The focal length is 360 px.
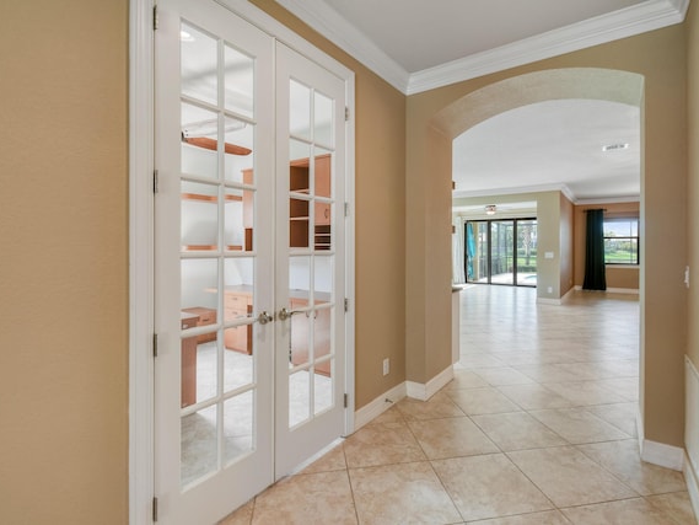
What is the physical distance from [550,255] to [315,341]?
775 cm

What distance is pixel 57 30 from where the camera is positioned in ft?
4.01

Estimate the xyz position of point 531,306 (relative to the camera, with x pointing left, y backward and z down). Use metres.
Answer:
(-4.20, -7.99, 1.01)

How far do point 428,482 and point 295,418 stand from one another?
0.85 m

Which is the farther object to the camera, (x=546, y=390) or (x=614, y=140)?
(x=614, y=140)

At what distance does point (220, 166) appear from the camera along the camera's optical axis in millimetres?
1703

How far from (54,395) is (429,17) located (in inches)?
106

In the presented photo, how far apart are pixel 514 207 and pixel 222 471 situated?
1126cm

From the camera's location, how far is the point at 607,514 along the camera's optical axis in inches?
66.4

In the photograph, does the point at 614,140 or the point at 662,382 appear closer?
the point at 662,382

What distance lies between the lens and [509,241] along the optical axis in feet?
39.3

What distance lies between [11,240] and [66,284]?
20cm

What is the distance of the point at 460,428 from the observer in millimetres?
2581

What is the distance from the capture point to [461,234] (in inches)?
503

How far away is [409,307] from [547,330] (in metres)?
3.82

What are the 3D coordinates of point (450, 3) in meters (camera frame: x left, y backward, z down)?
(-0.61, -2.09, -1.55)

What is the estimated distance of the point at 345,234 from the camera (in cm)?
247

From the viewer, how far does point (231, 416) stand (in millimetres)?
1870

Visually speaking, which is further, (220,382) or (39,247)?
(220,382)

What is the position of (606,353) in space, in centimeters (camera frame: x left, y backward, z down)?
(-328, -438, 116)

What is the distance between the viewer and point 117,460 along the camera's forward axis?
1.38m

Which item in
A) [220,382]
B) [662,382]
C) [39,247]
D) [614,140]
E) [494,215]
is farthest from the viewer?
[494,215]

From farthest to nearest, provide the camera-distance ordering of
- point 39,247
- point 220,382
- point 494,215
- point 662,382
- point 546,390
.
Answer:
1. point 494,215
2. point 546,390
3. point 662,382
4. point 220,382
5. point 39,247
